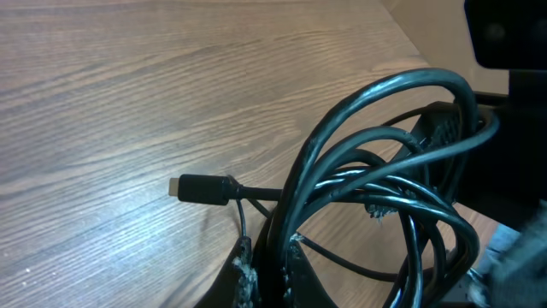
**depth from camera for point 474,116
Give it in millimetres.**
106

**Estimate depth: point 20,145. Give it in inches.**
10.9

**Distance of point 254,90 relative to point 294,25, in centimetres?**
21.4

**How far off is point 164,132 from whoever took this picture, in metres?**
0.349

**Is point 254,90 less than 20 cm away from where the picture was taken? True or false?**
False.

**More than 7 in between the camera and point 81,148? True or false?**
True.

